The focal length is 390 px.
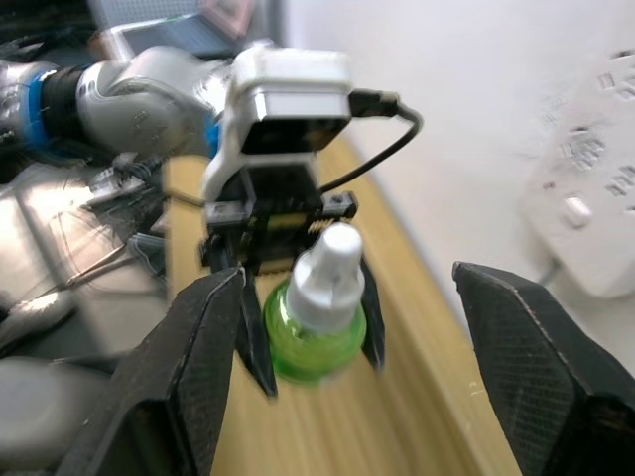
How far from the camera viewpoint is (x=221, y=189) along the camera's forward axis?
204 millimetres

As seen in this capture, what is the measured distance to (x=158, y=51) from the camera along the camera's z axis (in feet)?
0.839

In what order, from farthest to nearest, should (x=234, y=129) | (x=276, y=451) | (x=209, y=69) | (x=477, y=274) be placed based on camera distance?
(x=276, y=451) → (x=209, y=69) → (x=234, y=129) → (x=477, y=274)

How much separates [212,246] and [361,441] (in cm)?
26.2

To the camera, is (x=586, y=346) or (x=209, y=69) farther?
(x=209, y=69)

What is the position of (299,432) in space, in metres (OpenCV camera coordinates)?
(-0.018, 0.184, 0.362)

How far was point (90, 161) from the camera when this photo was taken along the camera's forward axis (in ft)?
0.974

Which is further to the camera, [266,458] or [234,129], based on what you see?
[266,458]

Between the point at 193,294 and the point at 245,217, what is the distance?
4.17 inches

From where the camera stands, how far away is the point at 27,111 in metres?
0.264

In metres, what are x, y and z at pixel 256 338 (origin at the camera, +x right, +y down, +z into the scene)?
(-0.027, 0.045, 0.170)

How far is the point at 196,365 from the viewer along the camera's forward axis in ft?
0.220

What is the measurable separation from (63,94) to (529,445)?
12.36 inches

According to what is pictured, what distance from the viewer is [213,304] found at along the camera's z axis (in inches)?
3.06

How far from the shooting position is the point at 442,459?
1.130 feet

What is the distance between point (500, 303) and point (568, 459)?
0.029 m

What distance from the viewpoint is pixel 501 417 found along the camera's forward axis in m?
0.081

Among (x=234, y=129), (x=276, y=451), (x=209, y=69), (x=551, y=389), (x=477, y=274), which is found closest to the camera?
(x=551, y=389)

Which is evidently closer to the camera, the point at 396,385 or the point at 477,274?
the point at 477,274

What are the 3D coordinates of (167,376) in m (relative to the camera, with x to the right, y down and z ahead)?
(-0.024, 0.022, 0.062)

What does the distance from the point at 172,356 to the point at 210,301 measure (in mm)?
15

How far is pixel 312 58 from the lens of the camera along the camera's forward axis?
0.513 ft

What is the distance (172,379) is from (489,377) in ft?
0.218
